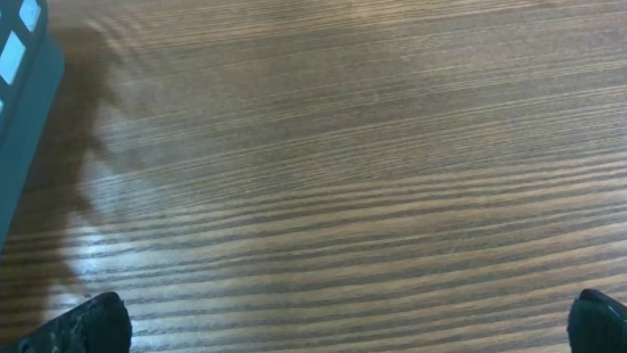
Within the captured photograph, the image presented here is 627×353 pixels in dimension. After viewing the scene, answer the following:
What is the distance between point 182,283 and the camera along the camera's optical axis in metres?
0.220

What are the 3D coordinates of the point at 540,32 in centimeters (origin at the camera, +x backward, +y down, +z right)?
(-28.2, -10.0, 15.8)

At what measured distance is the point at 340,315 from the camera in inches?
8.15

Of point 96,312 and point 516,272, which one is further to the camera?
point 516,272

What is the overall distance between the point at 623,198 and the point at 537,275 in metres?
0.071

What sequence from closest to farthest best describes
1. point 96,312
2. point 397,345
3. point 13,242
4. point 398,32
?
point 96,312, point 397,345, point 13,242, point 398,32

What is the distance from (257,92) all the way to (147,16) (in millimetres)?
110

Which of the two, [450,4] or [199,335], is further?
[450,4]

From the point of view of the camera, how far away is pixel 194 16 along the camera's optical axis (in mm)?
310

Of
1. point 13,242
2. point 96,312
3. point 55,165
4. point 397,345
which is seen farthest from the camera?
point 55,165

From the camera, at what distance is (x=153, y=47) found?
0.298m

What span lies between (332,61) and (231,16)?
0.084 m

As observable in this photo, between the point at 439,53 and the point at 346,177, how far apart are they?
112mm

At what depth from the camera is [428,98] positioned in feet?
0.860

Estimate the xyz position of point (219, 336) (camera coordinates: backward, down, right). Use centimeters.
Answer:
(-20.7, 7.4, -4.3)

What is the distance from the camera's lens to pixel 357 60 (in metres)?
0.281

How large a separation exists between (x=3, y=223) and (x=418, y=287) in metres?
0.212

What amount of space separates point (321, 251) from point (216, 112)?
0.110m

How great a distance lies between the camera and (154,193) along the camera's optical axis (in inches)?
9.67

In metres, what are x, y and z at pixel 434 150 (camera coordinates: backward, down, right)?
(-0.245, -0.015, 0.070)

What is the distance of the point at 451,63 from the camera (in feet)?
0.902

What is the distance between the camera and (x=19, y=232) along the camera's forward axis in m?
0.240

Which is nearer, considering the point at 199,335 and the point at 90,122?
the point at 199,335
